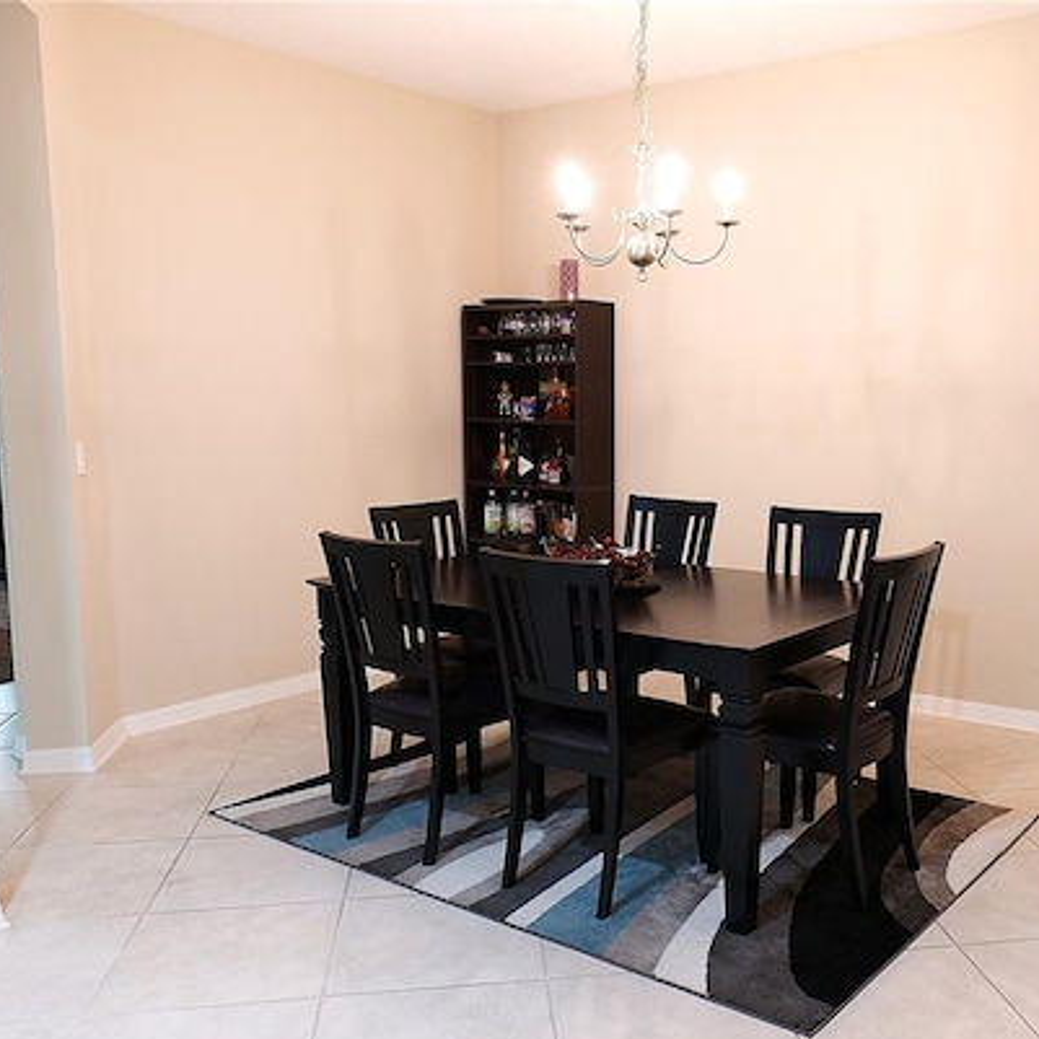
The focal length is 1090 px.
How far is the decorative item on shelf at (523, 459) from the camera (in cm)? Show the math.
Edges: (517, 431), (525, 481)
Real size ≈ 26.0 cm
Size in the image = √((525 - 517)² + (481 - 431)²) = 51 px
Depth = focal length × real size / size in the image = 1090 × 26.0 / 51 = 555.7 cm
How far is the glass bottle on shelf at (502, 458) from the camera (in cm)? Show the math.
Edges: (506, 432), (498, 480)
Real size ≈ 25.0 cm
Size in the image = √((506 - 498)² + (480 - 432)²) = 49 px
Depth = focal length × real size / size in the image = 1090 × 25.0 / 49 = 556.1 cm
